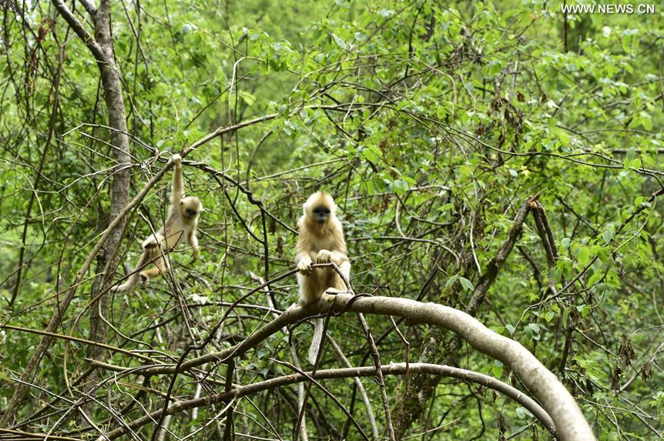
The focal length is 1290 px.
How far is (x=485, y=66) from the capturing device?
43.0 ft

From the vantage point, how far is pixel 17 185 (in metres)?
12.5

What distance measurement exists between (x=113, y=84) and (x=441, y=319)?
6.48m

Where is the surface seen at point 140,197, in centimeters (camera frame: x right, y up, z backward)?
(-120, 14, -807)

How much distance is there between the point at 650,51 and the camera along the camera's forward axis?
1050 inches

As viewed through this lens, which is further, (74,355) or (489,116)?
(489,116)

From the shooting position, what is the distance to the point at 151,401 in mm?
10961

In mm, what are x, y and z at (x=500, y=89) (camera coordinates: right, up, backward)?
(1914, 1490, -14672)

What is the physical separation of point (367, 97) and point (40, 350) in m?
8.65

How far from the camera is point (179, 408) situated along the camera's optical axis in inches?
321

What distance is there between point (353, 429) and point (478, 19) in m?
5.11

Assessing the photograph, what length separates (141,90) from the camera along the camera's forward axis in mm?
14175

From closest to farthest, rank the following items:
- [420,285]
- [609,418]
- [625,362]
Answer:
1. [625,362]
2. [609,418]
3. [420,285]

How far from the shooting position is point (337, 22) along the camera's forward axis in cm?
1758

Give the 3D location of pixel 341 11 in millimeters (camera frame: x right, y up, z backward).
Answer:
(107, 2319, -14275)

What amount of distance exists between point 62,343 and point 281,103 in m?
2.83

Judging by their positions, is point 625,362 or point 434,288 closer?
point 625,362

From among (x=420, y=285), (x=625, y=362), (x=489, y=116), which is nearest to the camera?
(x=625, y=362)

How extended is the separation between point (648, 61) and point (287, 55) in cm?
1712

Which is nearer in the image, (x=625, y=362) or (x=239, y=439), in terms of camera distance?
(x=625, y=362)

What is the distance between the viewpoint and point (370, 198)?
14.6 metres

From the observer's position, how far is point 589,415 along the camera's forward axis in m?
10.0

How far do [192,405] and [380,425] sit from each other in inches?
317
